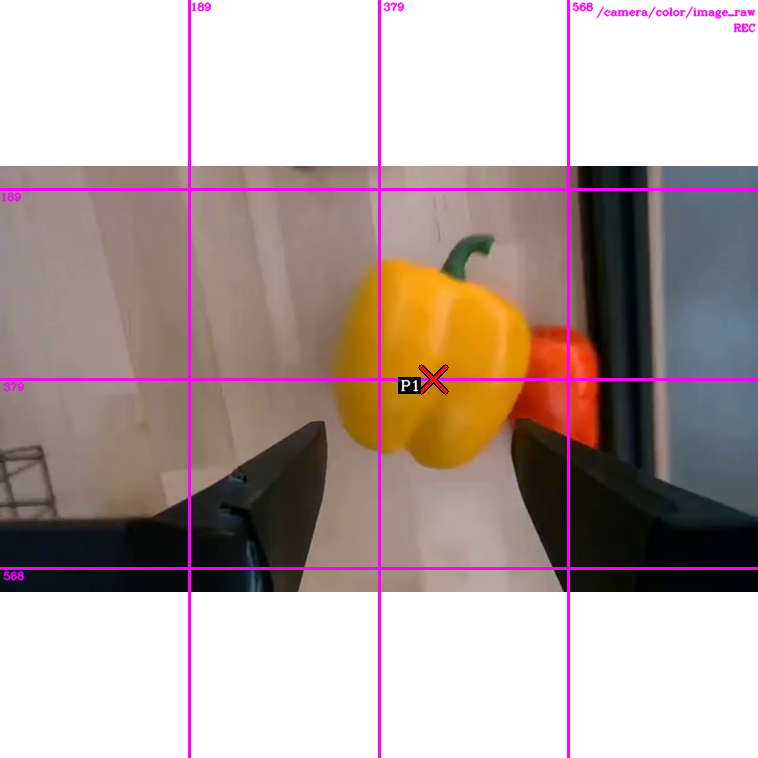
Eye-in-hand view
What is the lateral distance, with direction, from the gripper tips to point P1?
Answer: 0.8 centimeters right
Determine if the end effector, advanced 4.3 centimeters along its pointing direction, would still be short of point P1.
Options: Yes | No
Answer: No
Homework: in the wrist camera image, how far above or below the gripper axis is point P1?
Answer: 1.1 centimeters up
